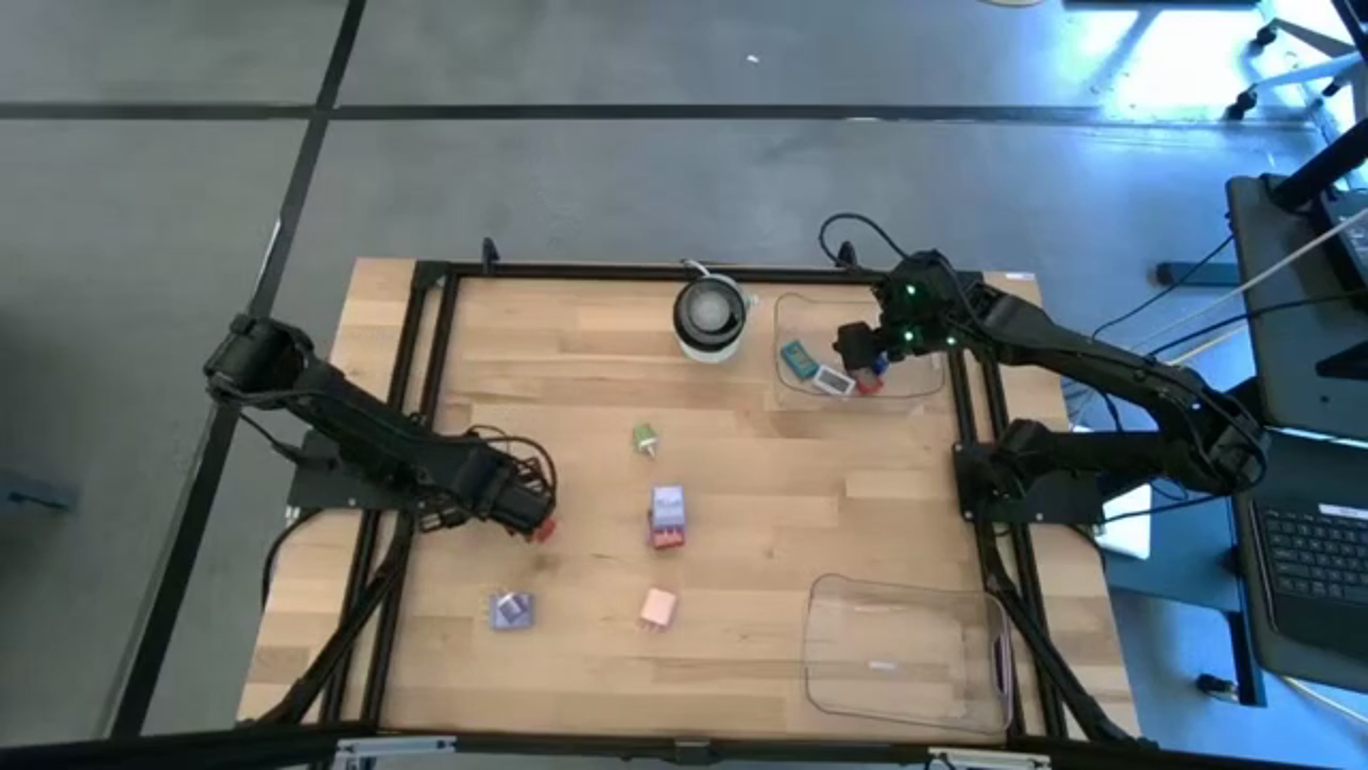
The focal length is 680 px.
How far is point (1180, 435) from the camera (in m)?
0.679
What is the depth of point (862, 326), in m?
0.898
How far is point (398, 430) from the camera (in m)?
0.735
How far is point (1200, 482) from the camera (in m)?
0.691
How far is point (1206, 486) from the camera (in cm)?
68.8
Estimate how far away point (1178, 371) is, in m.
0.683
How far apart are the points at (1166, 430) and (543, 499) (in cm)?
69.3
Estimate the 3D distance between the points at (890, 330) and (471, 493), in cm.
57.2
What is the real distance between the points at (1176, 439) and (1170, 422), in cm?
1.8
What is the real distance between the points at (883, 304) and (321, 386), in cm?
67.4
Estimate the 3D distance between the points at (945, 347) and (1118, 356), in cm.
19.3
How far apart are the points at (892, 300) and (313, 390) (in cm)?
69.2
